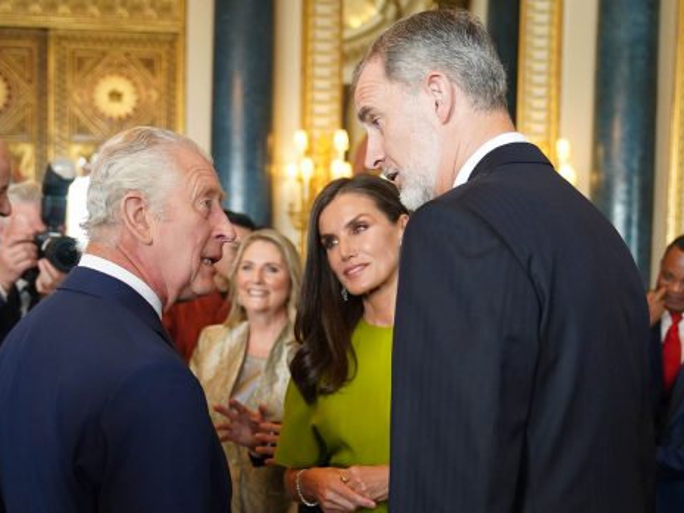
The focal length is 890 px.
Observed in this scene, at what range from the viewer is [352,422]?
2633mm

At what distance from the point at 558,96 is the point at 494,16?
1.17 meters

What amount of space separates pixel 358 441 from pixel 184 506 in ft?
4.09

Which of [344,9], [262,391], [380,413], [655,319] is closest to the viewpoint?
[380,413]

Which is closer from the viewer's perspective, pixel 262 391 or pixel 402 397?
pixel 402 397

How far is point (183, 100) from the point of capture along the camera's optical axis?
29.5ft

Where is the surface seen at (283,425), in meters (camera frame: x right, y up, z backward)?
(-0.19, -0.53, -2.80)

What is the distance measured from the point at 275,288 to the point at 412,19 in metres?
2.15

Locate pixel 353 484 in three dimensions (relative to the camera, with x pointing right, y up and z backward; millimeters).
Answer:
(33, -638, -2502)

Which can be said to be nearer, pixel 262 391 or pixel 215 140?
pixel 262 391

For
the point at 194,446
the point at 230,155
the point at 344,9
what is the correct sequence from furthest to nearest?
the point at 344,9 > the point at 230,155 > the point at 194,446

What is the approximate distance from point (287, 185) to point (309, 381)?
6.09m

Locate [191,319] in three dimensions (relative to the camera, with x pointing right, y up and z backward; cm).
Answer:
(-76, -32, -449)

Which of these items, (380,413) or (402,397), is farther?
(380,413)

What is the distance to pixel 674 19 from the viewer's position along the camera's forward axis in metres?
8.41

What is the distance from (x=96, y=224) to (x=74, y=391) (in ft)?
1.24

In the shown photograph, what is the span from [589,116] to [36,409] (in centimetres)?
852

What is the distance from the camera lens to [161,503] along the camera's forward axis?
1.40m

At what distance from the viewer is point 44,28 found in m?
8.95

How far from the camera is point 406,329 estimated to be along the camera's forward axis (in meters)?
1.44

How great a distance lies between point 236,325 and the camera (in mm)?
3782

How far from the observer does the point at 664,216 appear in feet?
27.8

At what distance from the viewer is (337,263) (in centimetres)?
277
